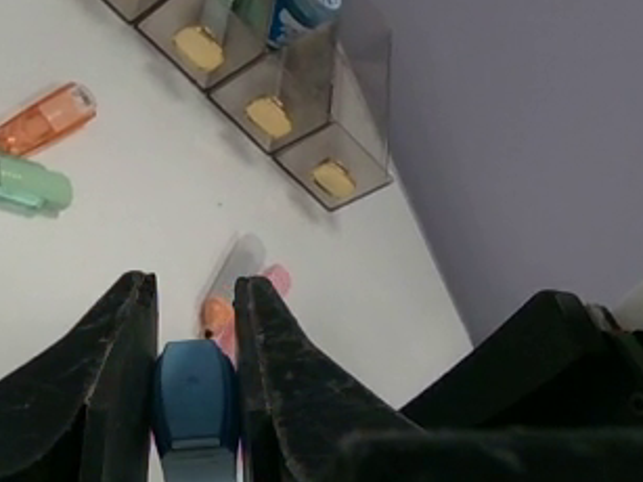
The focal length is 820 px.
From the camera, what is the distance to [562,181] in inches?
32.60

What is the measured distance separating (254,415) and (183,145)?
0.507m

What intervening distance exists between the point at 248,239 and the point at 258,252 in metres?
0.012

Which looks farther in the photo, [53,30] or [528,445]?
[53,30]

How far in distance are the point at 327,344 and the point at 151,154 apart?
0.201m

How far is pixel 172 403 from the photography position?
113 mm

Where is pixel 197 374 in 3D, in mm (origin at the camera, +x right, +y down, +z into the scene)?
(-18, 19, 118)

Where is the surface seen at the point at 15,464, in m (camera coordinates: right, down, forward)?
(-0.015, 0.011, 0.040)

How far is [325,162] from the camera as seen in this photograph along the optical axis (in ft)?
2.157

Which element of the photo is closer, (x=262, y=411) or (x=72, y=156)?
(x=262, y=411)

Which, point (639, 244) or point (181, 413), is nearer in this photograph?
point (181, 413)

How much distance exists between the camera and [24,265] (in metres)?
0.423

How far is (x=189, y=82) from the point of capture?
612mm

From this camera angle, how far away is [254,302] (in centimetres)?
12.5

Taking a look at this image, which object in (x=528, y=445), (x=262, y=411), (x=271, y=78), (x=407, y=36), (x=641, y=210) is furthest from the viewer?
(x=407, y=36)

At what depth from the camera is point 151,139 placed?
0.550m

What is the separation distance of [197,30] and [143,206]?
0.455 feet

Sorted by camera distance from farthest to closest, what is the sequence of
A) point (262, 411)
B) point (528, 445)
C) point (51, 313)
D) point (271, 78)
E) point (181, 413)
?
point (271, 78), point (51, 313), point (181, 413), point (262, 411), point (528, 445)

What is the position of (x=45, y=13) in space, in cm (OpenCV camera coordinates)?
(-17.9, -14.7, 50.8)

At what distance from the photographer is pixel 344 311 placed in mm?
668

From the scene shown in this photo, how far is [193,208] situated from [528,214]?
0.412 m

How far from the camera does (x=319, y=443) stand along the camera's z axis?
35 mm

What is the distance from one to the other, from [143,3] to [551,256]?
1.592ft
